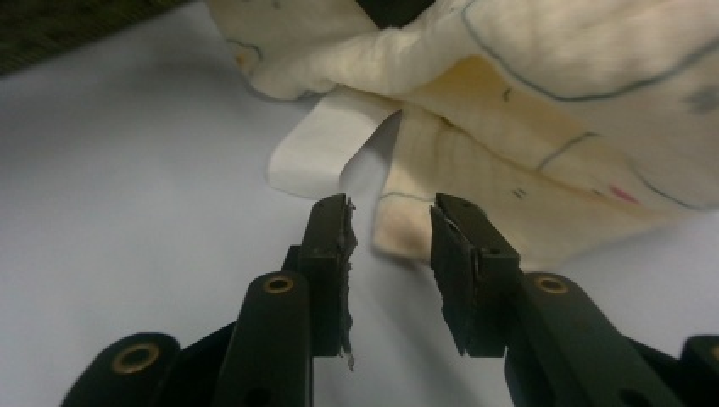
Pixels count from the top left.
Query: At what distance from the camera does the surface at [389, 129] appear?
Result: 15.5 cm
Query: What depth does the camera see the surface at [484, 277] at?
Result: 7.1 cm
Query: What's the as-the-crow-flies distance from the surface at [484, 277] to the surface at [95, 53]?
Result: 21.9 cm
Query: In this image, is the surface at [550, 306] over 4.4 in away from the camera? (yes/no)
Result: No
